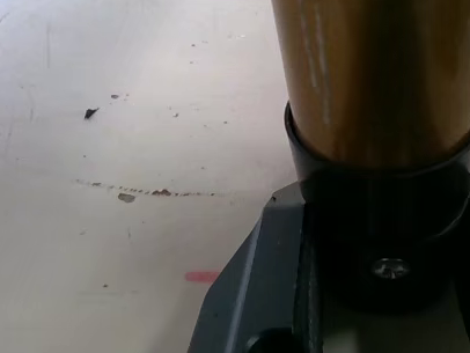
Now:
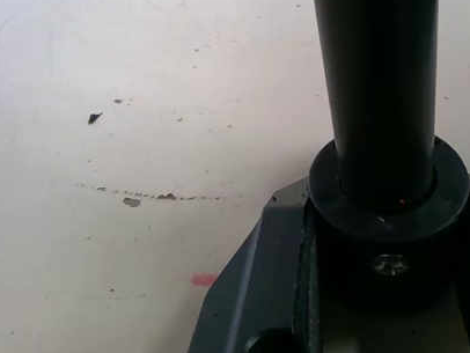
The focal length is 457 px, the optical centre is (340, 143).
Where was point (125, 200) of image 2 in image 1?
[120, 196]
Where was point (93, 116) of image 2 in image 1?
[89, 111]
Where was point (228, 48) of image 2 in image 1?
[225, 43]
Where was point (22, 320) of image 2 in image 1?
[16, 315]
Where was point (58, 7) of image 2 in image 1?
[56, 1]
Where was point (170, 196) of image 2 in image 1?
[165, 191]
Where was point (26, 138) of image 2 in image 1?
[22, 133]
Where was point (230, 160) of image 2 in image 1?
[226, 156]
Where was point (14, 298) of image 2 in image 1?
[8, 293]
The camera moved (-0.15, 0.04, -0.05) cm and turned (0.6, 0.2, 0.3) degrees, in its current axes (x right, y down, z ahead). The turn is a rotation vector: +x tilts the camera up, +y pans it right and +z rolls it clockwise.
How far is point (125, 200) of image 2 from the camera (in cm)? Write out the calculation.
In image 1: (120, 196)
Lens distortion: small
With the camera's turn undone = (120, 196) rotated by (-0.6, -0.2, -0.3) degrees = (118, 202)
Shift in x = 118 − 125 = -7 px, too small to triangulate
Estimated depth ≈ 11.0 cm
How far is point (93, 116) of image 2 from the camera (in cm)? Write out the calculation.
In image 1: (89, 111)
Lens distortion: small
With the camera's turn undone = (89, 111) rotated by (-0.6, -0.2, -0.3) degrees = (87, 117)
Shift in x = 87 − 93 = -6 px, too small to triangulate
Estimated depth ≈ 13.2 cm
